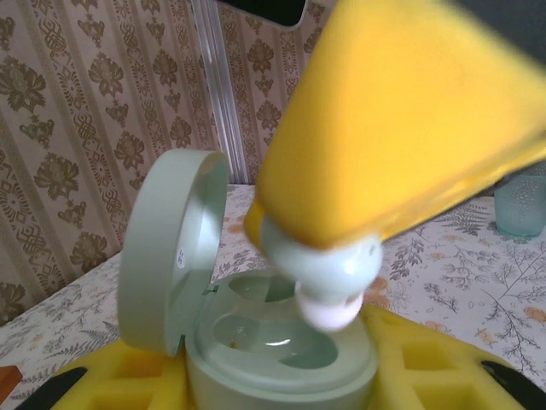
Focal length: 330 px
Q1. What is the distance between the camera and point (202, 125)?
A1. 31.4 in

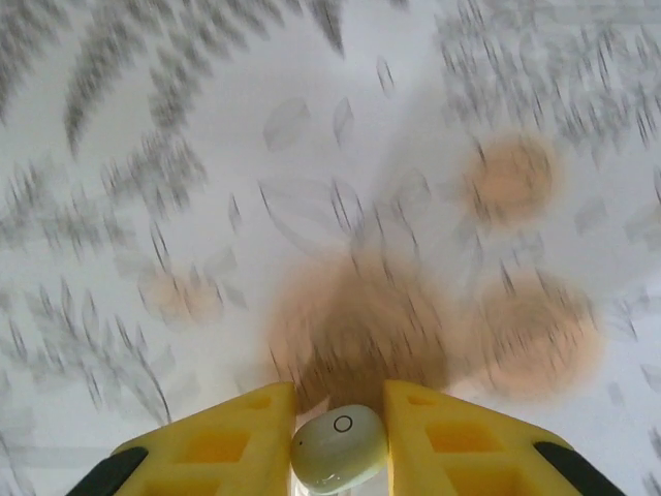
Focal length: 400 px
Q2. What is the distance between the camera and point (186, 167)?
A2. 3.8 in

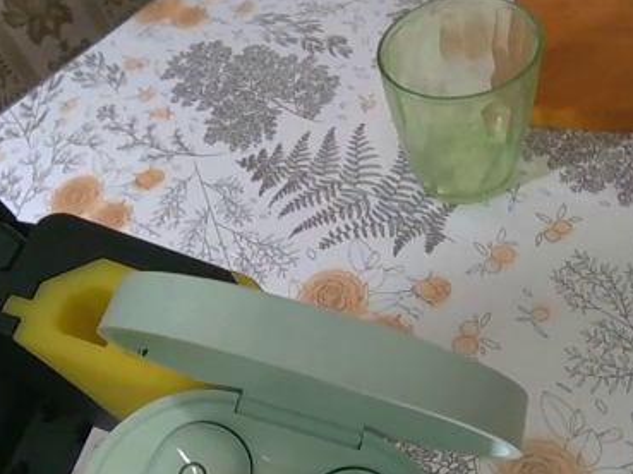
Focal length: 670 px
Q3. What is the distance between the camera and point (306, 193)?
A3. 17.2 in

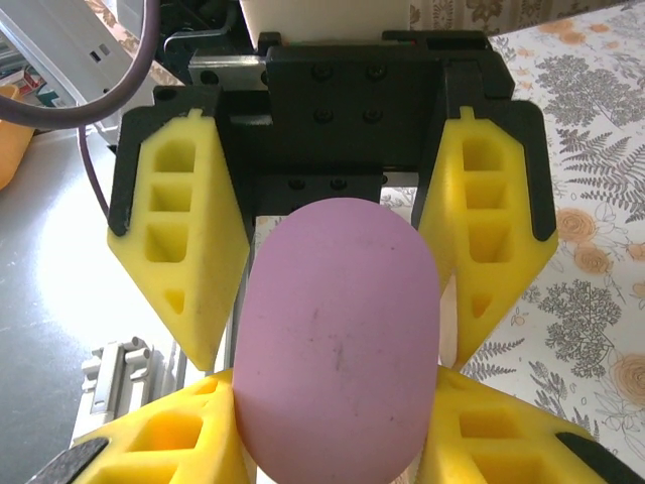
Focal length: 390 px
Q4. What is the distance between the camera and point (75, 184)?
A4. 23.5 in

